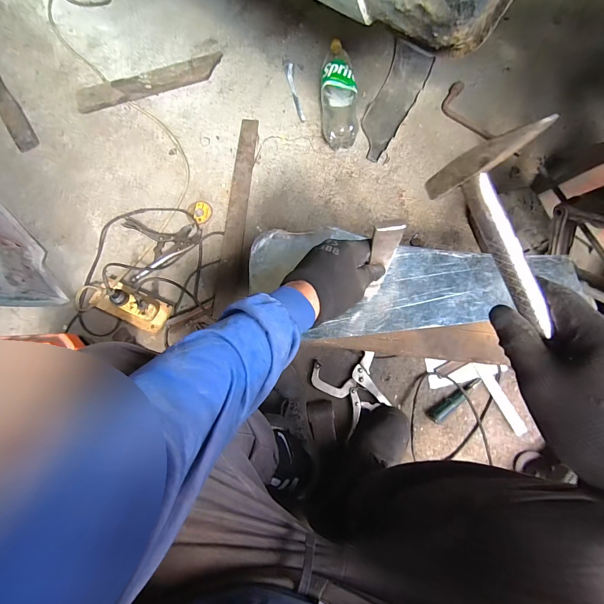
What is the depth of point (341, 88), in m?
0.846
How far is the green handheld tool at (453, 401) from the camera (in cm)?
72.9
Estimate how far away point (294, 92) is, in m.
0.933
